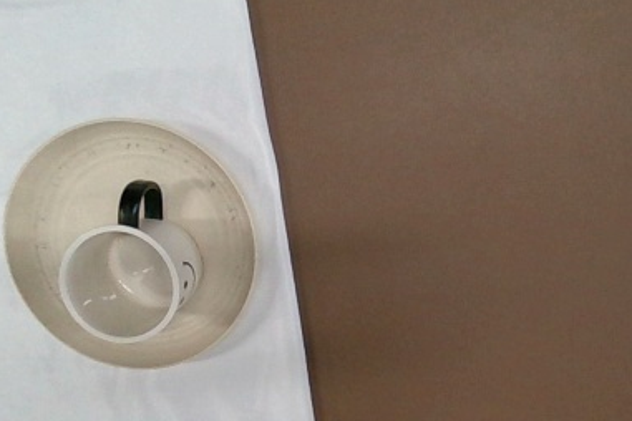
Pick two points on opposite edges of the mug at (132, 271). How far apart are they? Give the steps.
Physical size ~ 11.4 cm
Endpoints: (81, 326), (175, 226)
Size in the image = sqrt((175 - 81)**2 + (326 - 226)**2) = 137 px
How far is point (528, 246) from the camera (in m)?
0.60
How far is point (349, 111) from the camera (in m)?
0.57
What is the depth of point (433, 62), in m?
0.56
